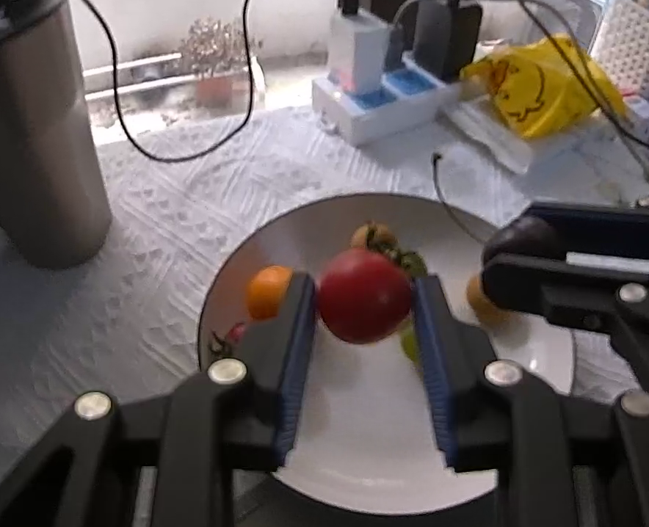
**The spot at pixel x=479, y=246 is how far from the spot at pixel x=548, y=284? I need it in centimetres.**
The distance is about 12.7 centimetres.

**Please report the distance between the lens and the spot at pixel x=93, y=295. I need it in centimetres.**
23.8 centimetres, roughly.

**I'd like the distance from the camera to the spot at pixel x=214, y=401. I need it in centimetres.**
About 7.7 centimetres from the camera.

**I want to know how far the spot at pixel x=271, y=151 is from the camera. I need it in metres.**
Maybe 0.322 metres.

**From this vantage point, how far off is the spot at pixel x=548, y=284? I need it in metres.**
The camera is 0.118 metres from the spot at pixel x=548, y=284.

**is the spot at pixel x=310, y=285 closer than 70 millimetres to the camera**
no

